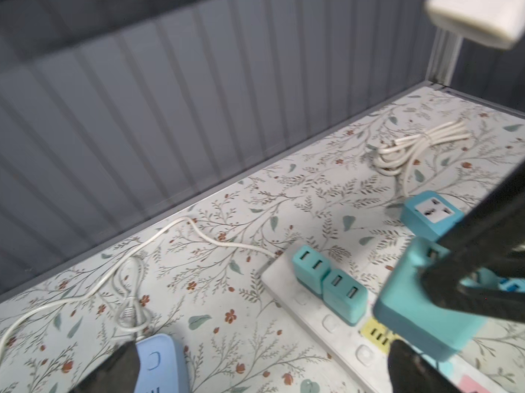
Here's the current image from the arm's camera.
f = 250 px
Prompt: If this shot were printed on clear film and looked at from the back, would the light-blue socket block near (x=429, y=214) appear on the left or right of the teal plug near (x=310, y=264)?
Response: Left.

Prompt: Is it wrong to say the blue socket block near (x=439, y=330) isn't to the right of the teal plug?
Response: Yes.

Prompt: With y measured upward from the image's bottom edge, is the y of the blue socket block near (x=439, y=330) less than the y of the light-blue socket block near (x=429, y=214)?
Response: Yes.

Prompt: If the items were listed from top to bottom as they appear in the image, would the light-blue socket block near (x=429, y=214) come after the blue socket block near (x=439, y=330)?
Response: No.

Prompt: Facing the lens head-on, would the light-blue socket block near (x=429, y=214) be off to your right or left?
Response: Left.

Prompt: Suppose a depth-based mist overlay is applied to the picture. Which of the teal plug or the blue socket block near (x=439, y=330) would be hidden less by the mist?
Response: The blue socket block.

